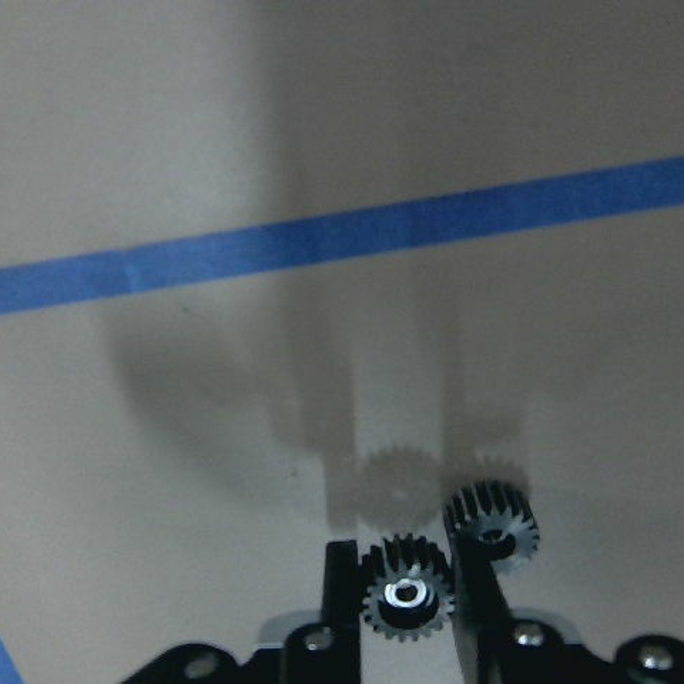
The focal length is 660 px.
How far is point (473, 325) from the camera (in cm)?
14.6
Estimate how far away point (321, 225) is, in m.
0.136
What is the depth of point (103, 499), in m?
0.163
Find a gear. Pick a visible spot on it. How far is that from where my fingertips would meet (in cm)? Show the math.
Where the fingertips would meet: at (404, 581), depth ~ 16.0 cm
Gear: at (408, 602), depth ~ 15.4 cm
Forward = object depth - fingertip depth = 15.4 - 16.0 = -0.6 cm
Right of the fingertips ~ 0.0 cm
Down from the fingertips ~ 0.2 cm
Straight-line distance = sqrt(forward**2 + right**2 + down**2) = sqrt((-0.6)**2 + 0.0**2 + 0.2**2) = 0.6 cm
